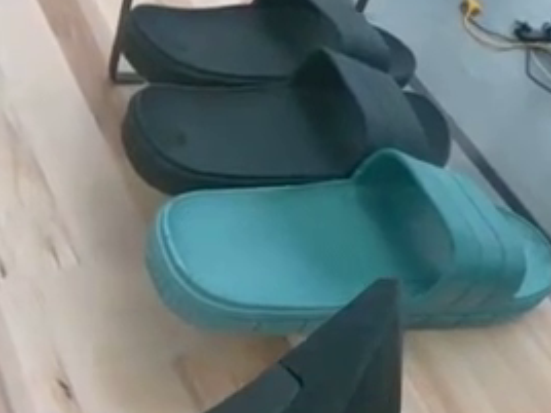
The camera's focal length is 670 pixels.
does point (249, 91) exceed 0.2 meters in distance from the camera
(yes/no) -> yes
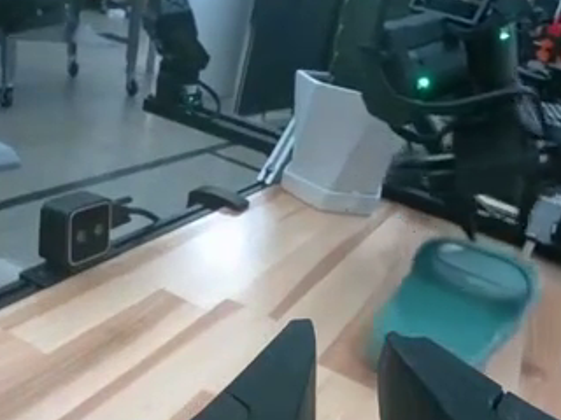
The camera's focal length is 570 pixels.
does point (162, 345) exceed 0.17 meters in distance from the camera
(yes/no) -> yes
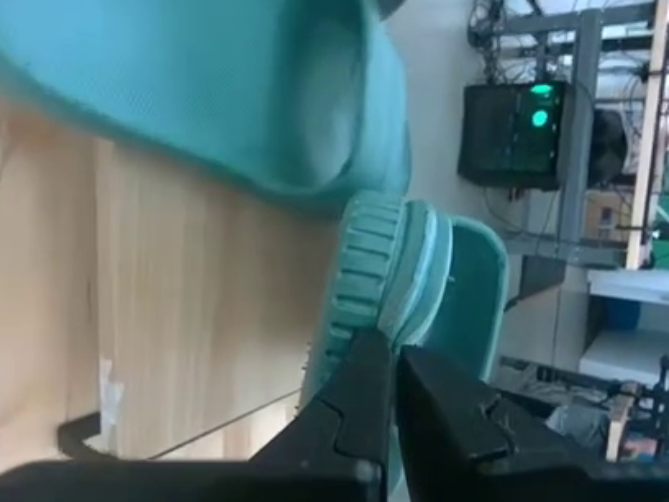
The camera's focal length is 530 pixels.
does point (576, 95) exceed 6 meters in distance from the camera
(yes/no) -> no
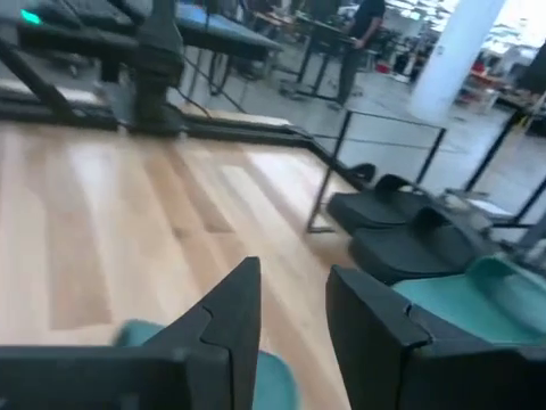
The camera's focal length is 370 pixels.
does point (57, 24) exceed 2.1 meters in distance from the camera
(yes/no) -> no
